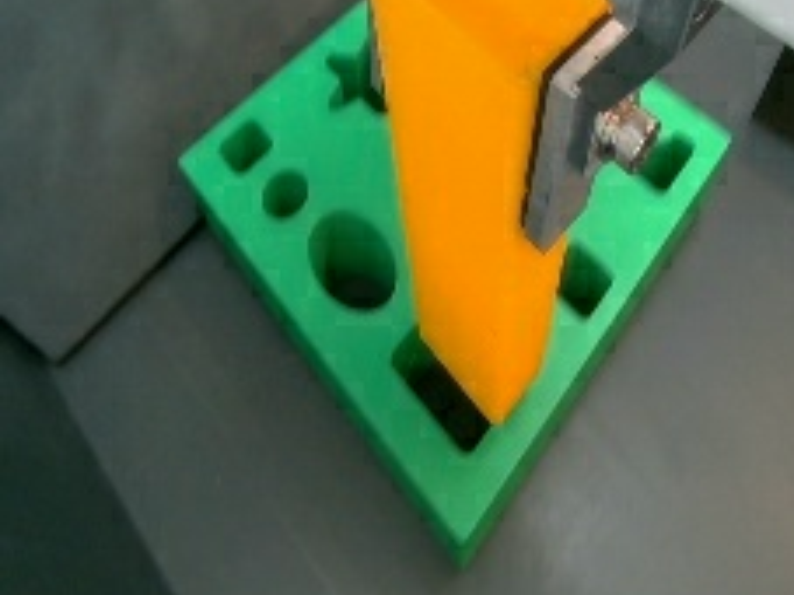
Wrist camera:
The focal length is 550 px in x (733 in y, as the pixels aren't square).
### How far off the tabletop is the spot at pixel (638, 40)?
About 22.2 centimetres

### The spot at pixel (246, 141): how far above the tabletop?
About 3.9 centimetres

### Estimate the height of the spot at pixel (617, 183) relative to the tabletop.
About 4.9 centimetres

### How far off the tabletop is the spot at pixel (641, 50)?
About 22.2 centimetres

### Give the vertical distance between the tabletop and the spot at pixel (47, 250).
About 3.9 centimetres

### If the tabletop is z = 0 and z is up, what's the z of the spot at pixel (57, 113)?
About 7.1 centimetres

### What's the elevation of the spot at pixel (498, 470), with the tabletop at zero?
About 4.9 centimetres

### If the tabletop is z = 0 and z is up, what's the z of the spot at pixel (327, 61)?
About 4.8 centimetres

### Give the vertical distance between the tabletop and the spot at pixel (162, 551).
About 0.0 centimetres

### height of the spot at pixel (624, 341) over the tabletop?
About 0.0 centimetres

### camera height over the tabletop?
About 29.0 centimetres

